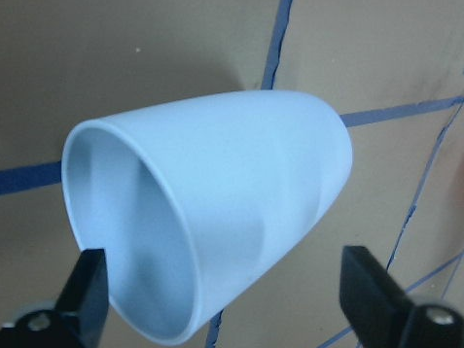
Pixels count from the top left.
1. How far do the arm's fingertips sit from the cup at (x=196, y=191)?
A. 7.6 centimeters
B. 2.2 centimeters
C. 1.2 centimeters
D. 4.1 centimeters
D.
